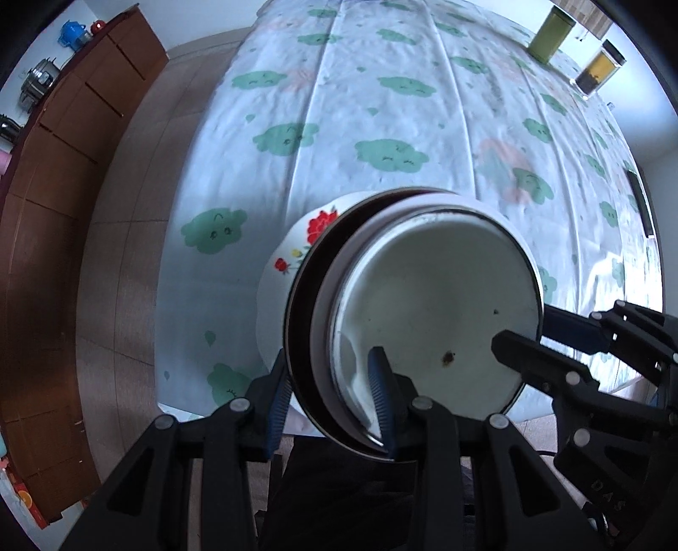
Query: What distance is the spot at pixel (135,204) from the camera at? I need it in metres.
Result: Around 1.097 metres
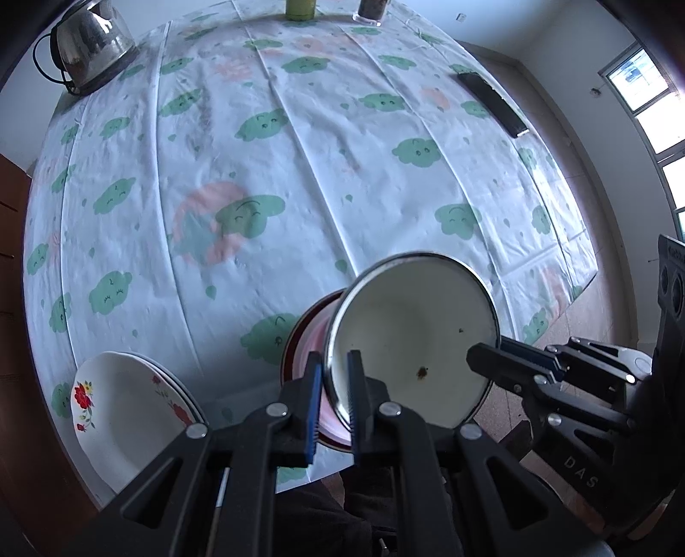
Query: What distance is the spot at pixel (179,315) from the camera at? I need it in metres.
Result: Around 0.219 metres
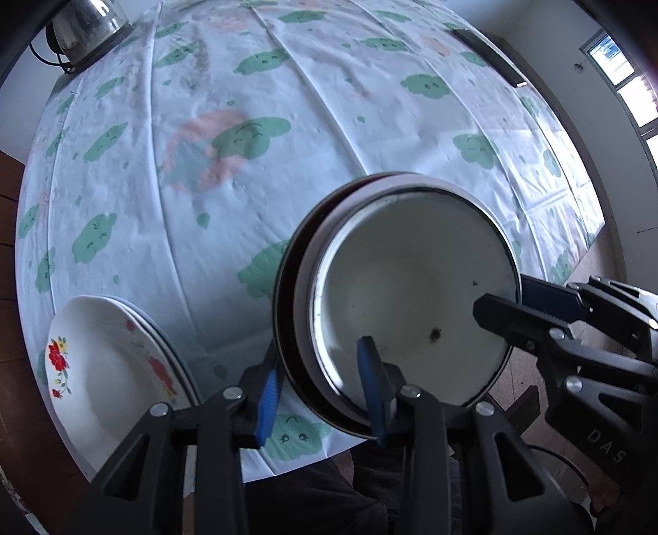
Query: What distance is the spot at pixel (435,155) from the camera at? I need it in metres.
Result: Around 0.197 metres
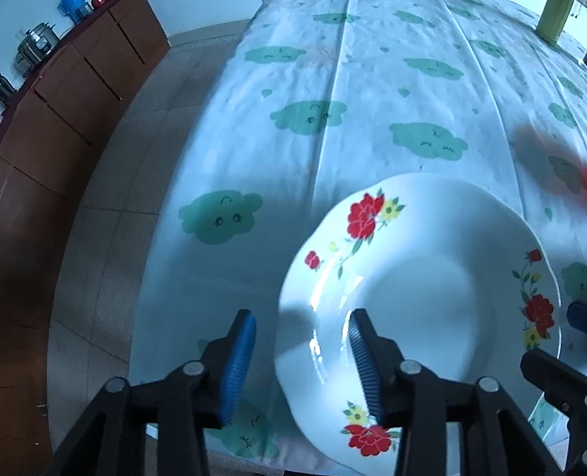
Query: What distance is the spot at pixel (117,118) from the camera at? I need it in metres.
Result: Around 1.487 metres
